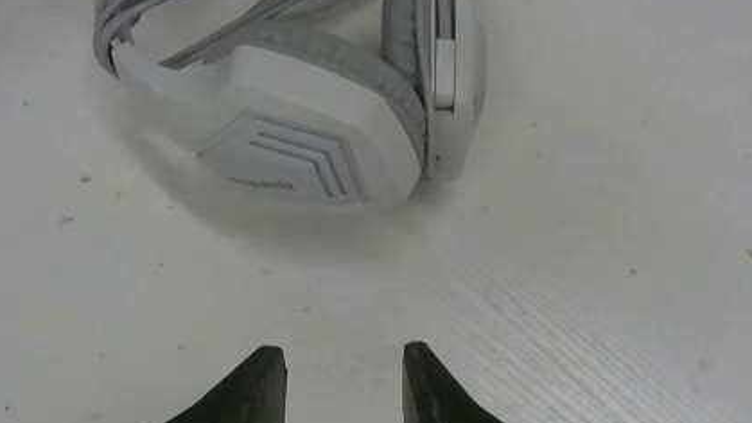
[request] Is 8 centimeters more than the distance from the fingertips to the padded earcup at pixel (322, 49)?
[reply] nope
[request] distance left right from fingers to the headphones at pixel (306, 119)?
[reply] left by 2.0 centimeters
[request] At what distance from the camera does the headphones at pixel (306, 119) appear?
[reply] 29.8 centimeters
